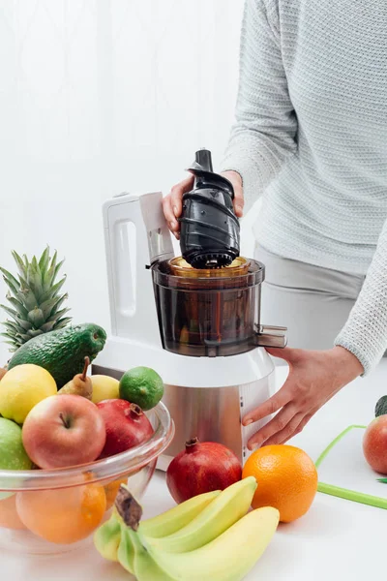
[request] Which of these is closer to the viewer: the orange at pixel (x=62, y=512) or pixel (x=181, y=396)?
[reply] orange at pixel (x=62, y=512)
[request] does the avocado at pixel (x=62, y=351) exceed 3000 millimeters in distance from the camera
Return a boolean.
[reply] false
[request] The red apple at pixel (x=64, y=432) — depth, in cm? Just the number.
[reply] 109.6
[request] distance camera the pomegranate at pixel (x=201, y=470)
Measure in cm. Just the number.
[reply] 123.4
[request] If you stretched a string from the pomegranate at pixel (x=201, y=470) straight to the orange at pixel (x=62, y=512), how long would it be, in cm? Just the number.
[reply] 19.9
